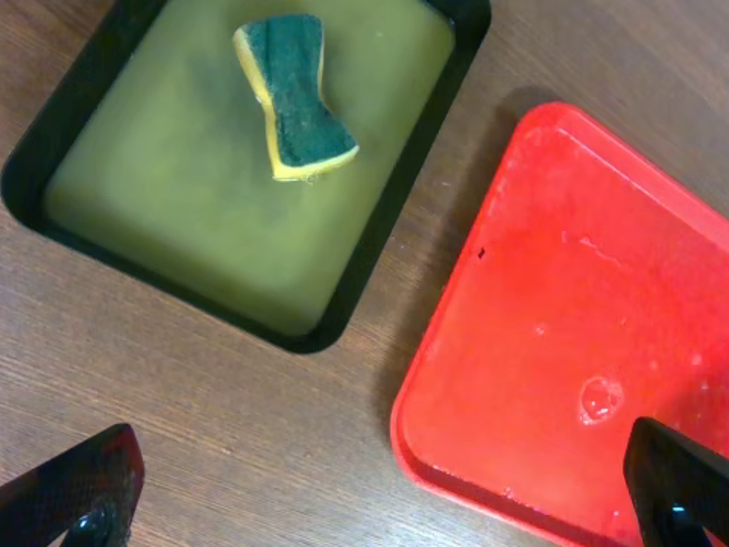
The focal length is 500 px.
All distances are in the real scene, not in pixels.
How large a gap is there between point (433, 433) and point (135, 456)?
10.68 inches

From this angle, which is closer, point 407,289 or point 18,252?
point 18,252

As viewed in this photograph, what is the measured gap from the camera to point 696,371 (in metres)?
0.417

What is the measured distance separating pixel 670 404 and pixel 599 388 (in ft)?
0.260

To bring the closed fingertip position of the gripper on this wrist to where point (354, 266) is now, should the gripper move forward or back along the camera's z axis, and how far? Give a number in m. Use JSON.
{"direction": "forward", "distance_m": 0.226}

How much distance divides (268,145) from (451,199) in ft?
0.438

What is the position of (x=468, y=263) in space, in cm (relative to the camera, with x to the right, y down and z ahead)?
(7.6, -0.7, 35.5)

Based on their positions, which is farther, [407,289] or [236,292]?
[407,289]

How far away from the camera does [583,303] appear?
38.5 cm

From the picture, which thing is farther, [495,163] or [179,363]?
[495,163]

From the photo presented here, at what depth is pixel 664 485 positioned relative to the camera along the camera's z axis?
0.080m

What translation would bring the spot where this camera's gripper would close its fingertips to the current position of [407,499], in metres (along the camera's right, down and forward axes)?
(0.027, 0.120, 0.240)

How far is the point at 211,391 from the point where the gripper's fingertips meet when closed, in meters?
0.230

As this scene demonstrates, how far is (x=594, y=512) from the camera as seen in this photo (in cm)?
37.9

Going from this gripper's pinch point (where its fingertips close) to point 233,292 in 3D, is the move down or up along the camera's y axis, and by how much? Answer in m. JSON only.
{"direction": "up", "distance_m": 0.022}

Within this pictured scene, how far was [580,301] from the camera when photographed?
0.384m

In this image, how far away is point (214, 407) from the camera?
0.302 meters

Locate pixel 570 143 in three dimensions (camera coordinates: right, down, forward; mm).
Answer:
(165, -104, 386)

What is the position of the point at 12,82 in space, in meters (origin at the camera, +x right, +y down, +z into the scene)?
(-0.193, -0.105, 0.277)

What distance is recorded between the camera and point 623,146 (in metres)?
0.385

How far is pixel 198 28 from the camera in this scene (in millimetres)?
304

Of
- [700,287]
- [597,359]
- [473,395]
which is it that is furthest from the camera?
[700,287]

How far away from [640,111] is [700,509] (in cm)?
42.8

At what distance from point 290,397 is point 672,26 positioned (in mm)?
457

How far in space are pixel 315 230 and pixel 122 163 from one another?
11.7cm

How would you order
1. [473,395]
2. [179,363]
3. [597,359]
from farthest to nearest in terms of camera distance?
[597,359] → [473,395] → [179,363]

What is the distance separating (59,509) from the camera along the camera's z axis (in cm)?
7.5
